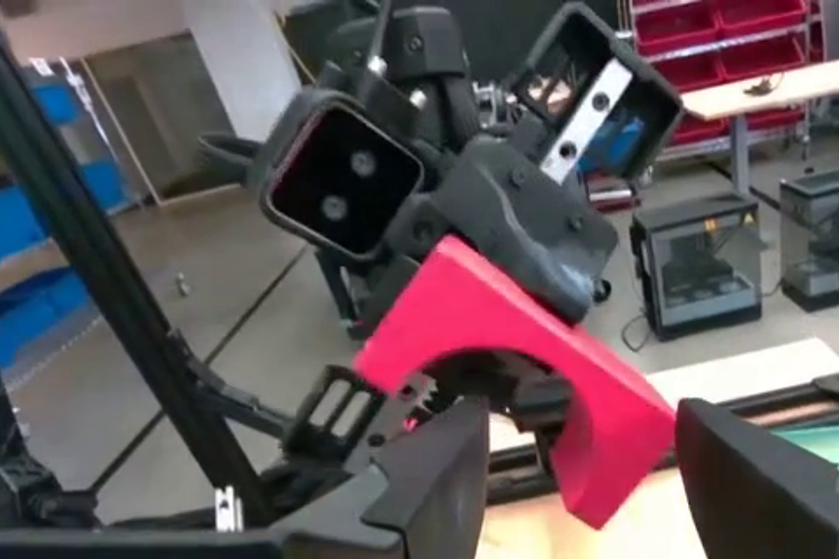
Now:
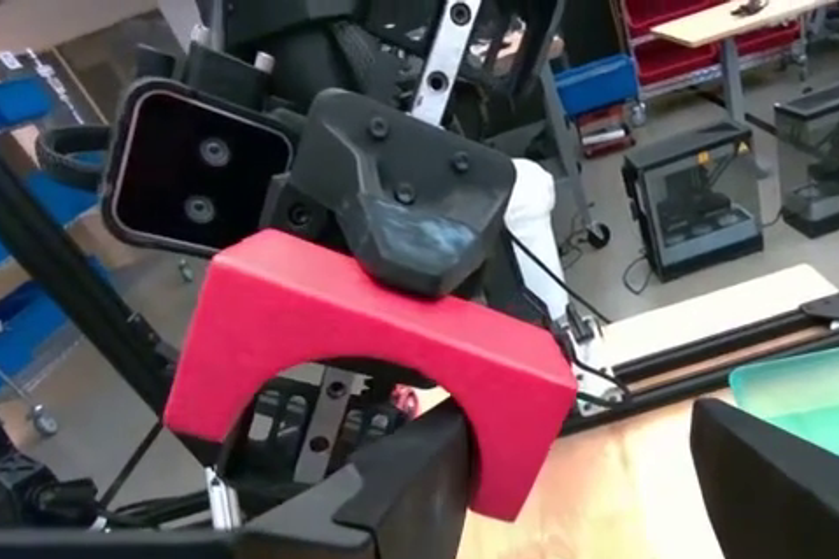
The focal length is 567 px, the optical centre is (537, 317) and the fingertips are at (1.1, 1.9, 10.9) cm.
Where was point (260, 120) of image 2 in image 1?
[406, 145]
